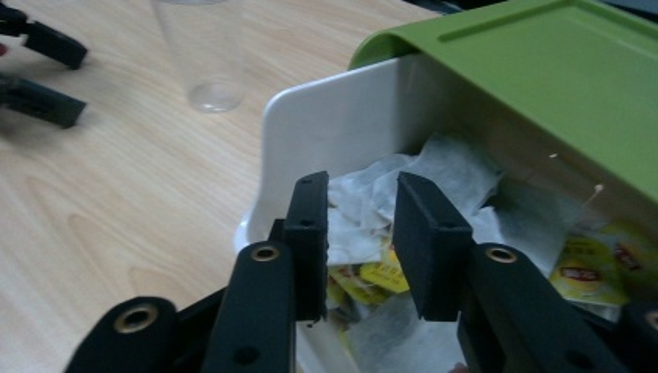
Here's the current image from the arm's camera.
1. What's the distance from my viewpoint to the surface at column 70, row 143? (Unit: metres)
0.247 metres
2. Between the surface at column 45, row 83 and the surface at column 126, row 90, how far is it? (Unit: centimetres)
6.9 centimetres
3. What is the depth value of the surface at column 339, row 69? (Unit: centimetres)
34.8 centimetres
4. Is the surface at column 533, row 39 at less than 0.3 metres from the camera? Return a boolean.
true
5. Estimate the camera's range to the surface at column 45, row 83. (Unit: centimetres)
29.1 centimetres
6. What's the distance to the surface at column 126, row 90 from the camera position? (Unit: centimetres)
29.5 centimetres
